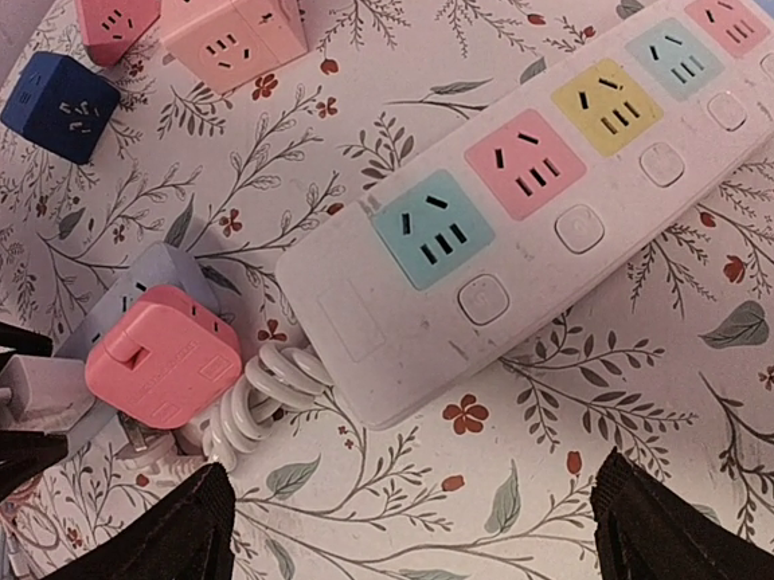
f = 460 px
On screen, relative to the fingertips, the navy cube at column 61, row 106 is higher.
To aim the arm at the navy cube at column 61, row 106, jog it 9 in to the left and 3 in up.
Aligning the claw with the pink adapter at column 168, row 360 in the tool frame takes 4 in to the left and 1 in down.
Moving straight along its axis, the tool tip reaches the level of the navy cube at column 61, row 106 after 7 in.
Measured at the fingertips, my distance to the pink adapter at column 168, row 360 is 5 in.
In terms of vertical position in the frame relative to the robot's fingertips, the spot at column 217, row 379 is further up.
